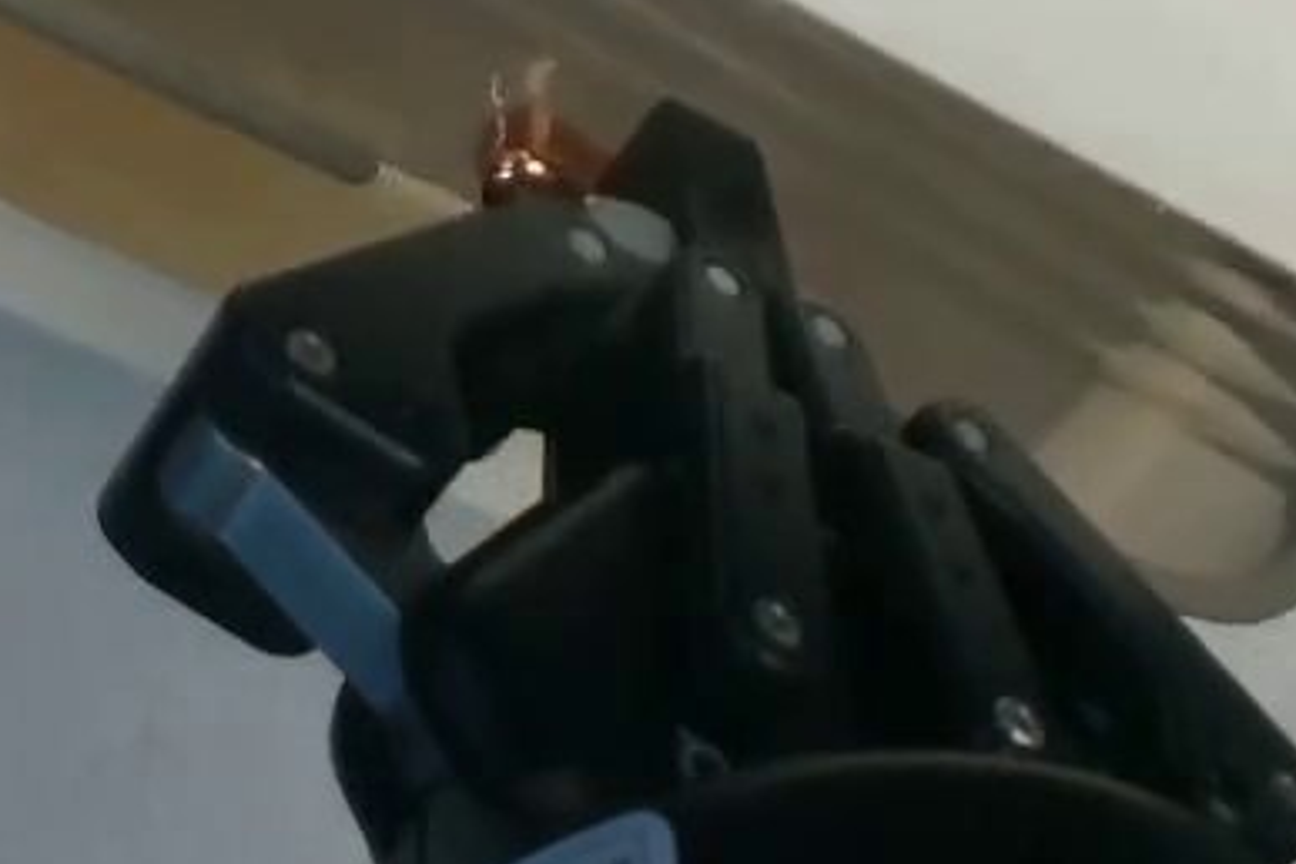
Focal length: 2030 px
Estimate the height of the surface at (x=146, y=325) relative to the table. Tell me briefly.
It's 5.4 inches up.
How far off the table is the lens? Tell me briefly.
It's 19.6 inches up.
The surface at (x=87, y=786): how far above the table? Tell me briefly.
Its height is 0.0 inches.
